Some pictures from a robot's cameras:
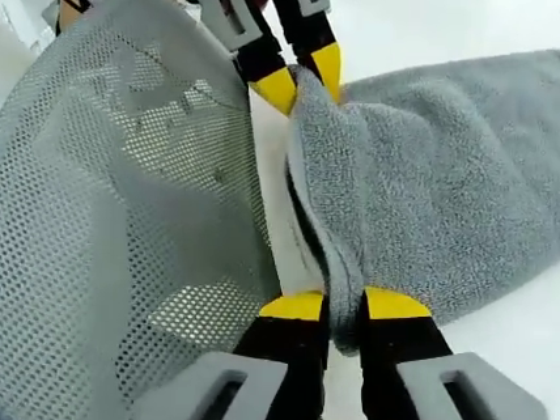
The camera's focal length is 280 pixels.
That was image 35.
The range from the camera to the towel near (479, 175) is 134 millimetres.
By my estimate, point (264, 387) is 56 millimetres from the camera.
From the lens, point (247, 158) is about 217 millimetres away.
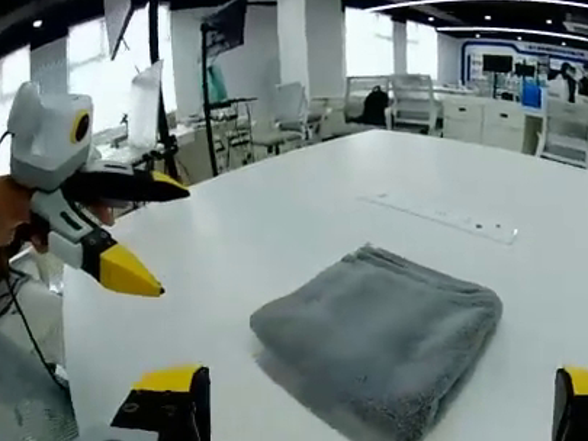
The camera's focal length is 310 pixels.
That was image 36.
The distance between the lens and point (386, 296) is 268 millimetres.
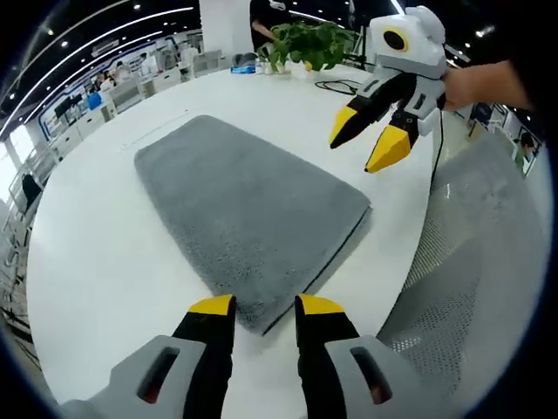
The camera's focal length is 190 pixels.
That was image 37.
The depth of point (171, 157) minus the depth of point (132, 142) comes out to -86 millimetres.
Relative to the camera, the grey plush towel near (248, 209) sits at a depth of 194 millimetres.
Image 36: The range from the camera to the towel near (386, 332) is 230 millimetres.
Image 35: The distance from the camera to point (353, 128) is 146 millimetres.
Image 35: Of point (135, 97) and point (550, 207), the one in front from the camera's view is point (550, 207).
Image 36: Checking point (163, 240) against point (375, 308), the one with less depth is point (375, 308).
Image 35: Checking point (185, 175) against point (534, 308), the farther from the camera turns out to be point (185, 175).
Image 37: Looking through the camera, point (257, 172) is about 230 millimetres away.
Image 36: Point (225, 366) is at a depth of 270 millimetres.
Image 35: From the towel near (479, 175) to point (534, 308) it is 95 millimetres.
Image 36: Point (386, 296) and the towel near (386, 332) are 46 millimetres apart.
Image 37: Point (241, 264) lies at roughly 156 millimetres from the camera.
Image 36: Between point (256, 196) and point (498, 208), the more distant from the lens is point (256, 196).
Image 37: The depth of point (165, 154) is 270 millimetres.
